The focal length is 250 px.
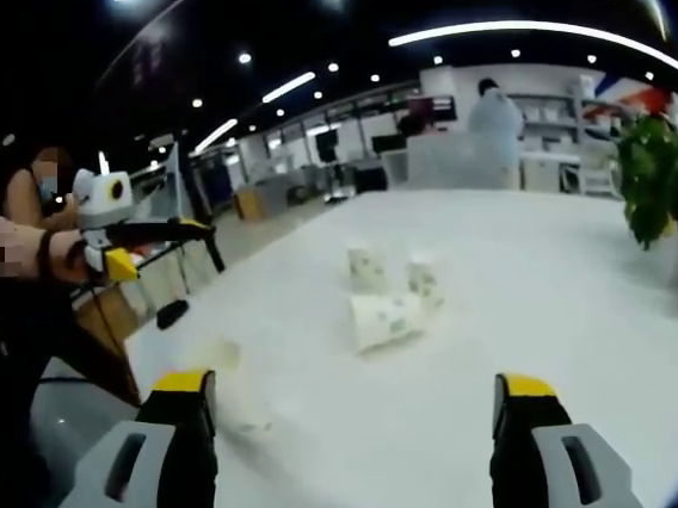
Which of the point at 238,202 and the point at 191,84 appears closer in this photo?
the point at 191,84

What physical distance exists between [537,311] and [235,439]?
0.410 m

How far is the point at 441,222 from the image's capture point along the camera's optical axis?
2.164ft

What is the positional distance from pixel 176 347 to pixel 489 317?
0.527 m

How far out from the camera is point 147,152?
4.227 meters

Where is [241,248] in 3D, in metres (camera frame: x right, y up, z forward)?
(-1.485, 0.090, 3.681)

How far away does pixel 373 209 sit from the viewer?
0.937 m

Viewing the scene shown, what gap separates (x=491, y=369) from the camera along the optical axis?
0.217 meters

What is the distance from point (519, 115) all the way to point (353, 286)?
2318 millimetres

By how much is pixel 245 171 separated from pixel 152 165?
240.4cm

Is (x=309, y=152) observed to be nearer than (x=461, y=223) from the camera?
No

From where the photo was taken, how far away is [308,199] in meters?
5.481

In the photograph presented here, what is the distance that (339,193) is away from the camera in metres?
5.186

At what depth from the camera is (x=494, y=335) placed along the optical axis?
25.9cm

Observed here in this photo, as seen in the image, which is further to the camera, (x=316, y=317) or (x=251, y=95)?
(x=251, y=95)

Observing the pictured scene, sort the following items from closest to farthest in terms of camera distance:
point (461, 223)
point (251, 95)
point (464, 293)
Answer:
point (464, 293) < point (461, 223) < point (251, 95)

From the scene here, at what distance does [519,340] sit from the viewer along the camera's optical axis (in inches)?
9.30

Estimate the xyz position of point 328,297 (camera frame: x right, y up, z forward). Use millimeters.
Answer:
(-18, -76, 437)

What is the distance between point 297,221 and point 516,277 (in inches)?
163.80

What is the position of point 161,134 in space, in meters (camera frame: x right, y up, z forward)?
(-3.651, 2.480, 3.823)

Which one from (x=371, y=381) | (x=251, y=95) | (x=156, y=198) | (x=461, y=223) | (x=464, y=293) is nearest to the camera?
(x=371, y=381)

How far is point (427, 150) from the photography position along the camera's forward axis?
3.430 feet

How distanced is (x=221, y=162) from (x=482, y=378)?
610.6 cm
